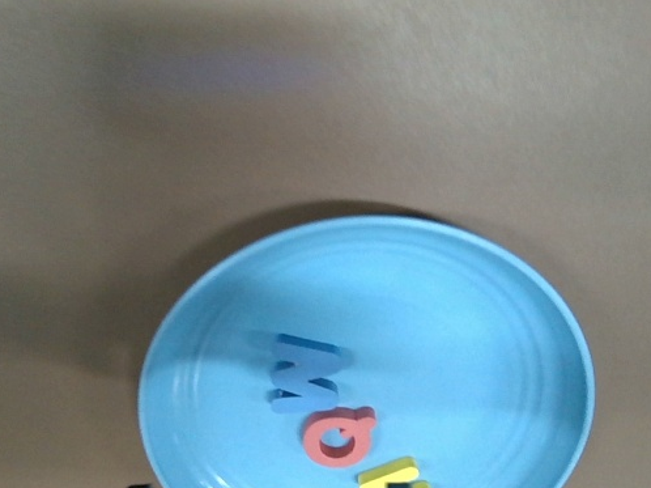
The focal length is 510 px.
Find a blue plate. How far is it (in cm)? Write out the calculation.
Position in the image: (464, 351)
Edge pixels: (151, 462), (579, 328)
Size in pixels = sqrt((579 - 151)^2 + (462 - 328)^2) = 448 px
Real size: about 19.3 cm
Distance from the camera = focal length * real size / size in pixels = 510 * 19.3 / 448 = 22.0 cm
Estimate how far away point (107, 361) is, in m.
0.24
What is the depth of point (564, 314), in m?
0.20
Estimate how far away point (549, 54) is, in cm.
17.8
